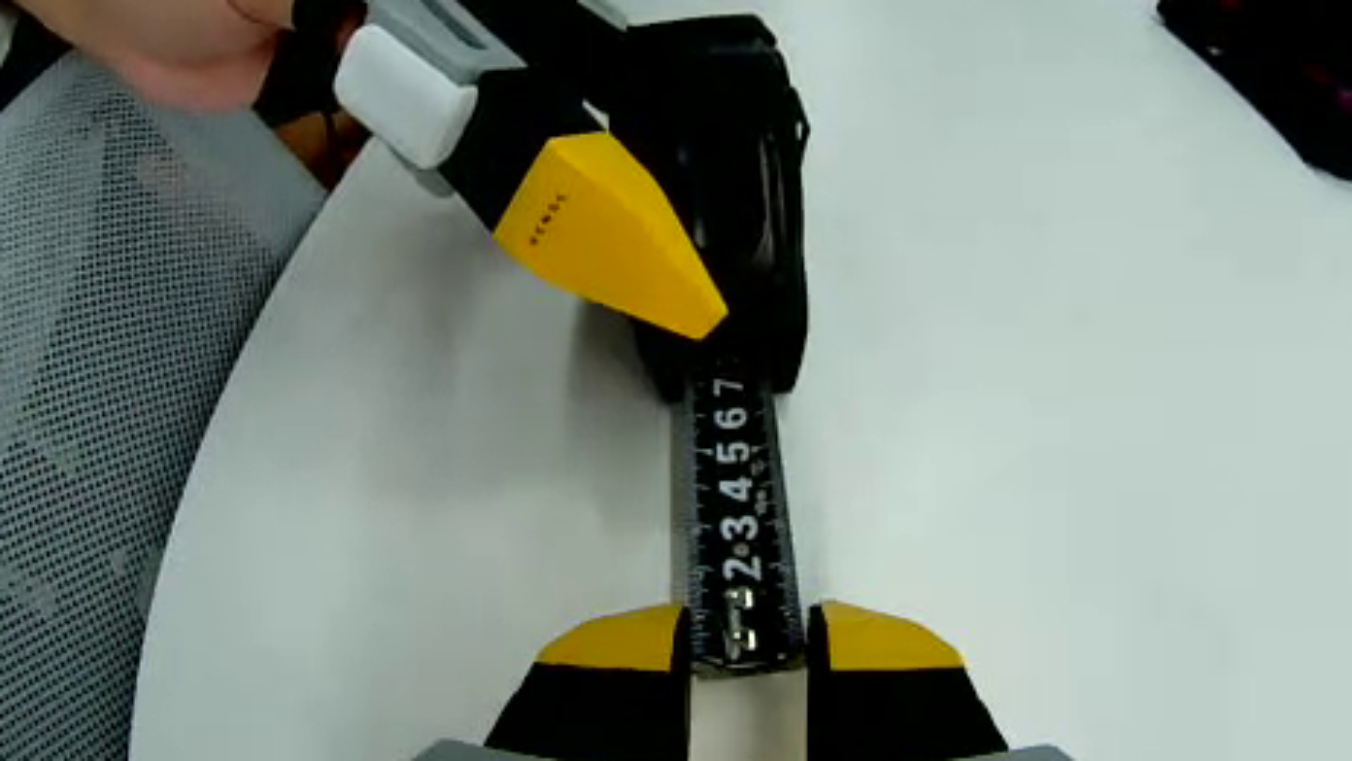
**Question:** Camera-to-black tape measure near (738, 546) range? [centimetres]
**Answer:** 11.9

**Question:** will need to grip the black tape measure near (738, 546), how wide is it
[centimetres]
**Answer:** 2.1

